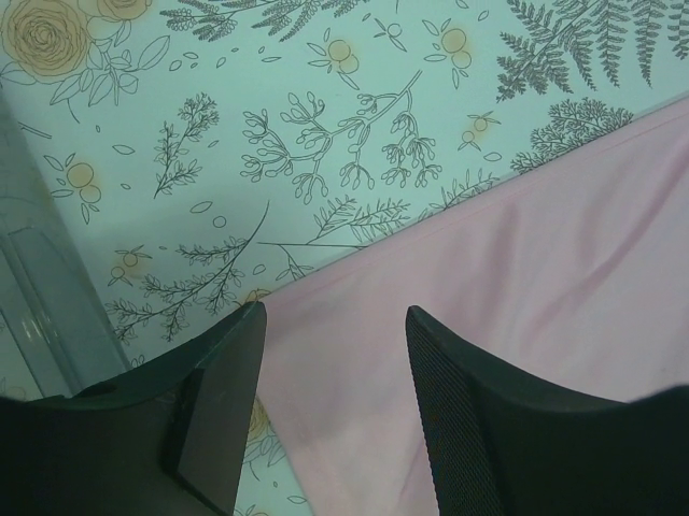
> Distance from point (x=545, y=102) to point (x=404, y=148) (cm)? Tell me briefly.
Roughly 7.8 cm in a straight line.
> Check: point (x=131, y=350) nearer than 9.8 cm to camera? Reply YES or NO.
NO
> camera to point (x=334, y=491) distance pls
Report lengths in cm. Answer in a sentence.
It's 22.8 cm away.
